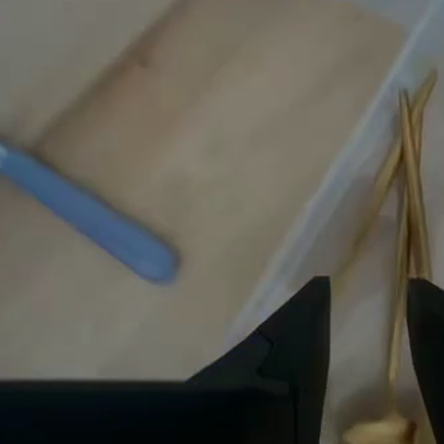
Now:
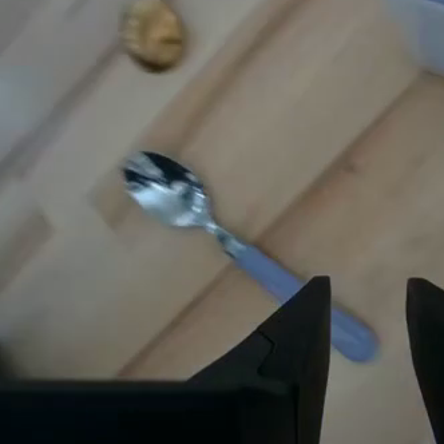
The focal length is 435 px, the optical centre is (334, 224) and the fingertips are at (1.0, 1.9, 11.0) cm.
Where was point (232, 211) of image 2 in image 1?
out of view
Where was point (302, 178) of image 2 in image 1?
[85, 71]
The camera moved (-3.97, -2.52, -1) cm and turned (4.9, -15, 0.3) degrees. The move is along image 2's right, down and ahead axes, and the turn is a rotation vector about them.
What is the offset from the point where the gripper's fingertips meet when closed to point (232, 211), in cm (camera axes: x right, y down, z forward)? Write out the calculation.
Same point in image 1: out of view, so can't triangulate
Estimated depth ≈ 23.1 cm
Right of the camera = (x - centre x) * depth / focal length = (232 - 334) * 23.1 / 435 = -5.4 cm
Down from the camera = (y - centre y) * depth / focal length = (211 - 224) * 23.1 / 435 = -0.7 cm
From the fingertips = (right, down, depth) - fingertips = (-5.4, -0.7, 23.1) - (1.0, 1.9, 11.0) = (-6.4, -2.6, 12.1) cm
Between the fingers? no
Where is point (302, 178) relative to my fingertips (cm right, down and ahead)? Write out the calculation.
Same point in image 1: (85, 71)
Lens distortion: small
With the camera's turn undone = (85, 71) rotated by (-4.9, 15, -0.3) degrees = (223, 126)
Parallax in x = 223 - 302 = -79 px
Pixels from centre = 223 - 334 = -111 px
Depth = (focal length * move right - pixels from centre * move ahead) / parallax = (435 * (-3.97) - (-111) * (-1)) / (-79) = (-1726.95 - 111) / (-79) = -1837.95 / (-79) = 23.3 cm
Right of the camera = (x - centre x) * depth / focal length = (302 - 334) * 23.3 / 435 = -1.7 cm
Down from the camera = (y - centre y) * depth / focal length = (178 - 224) * 23.3 / 435 = -2.5 cm
From the fingertips = (right, down, depth) - fingertips = (-1.7, -2.5, 23.3) - (1.0, 1.9, 11.0) = (-2.7, -4.4, 12.3) cm
Between the fingers? no
